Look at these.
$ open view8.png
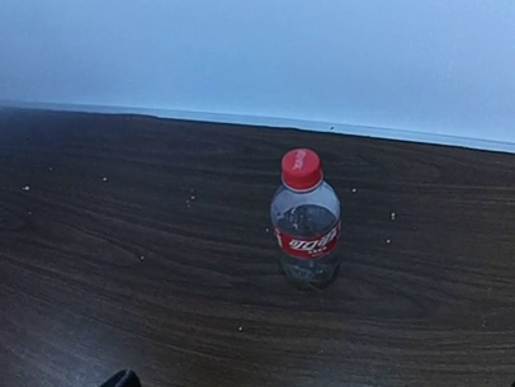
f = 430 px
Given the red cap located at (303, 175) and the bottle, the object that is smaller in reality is the red cap.
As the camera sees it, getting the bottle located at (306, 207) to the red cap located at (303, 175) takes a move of 1 mm left, 26 mm up and 24 mm back.
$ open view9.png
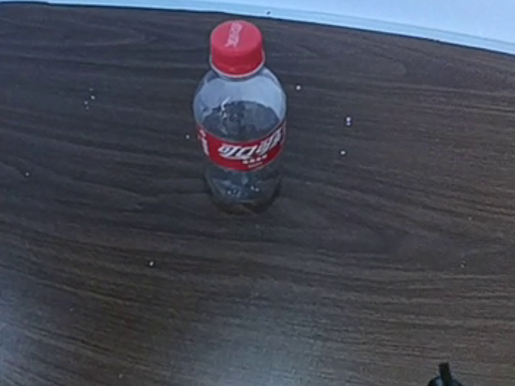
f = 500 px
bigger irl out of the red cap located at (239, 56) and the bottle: the bottle
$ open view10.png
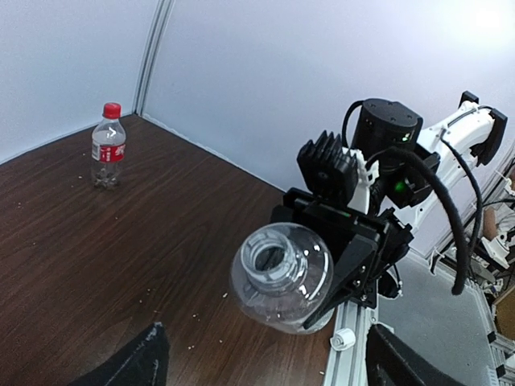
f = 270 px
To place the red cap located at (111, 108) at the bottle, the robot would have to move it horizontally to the right in the image.
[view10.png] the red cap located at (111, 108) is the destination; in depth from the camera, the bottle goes farther
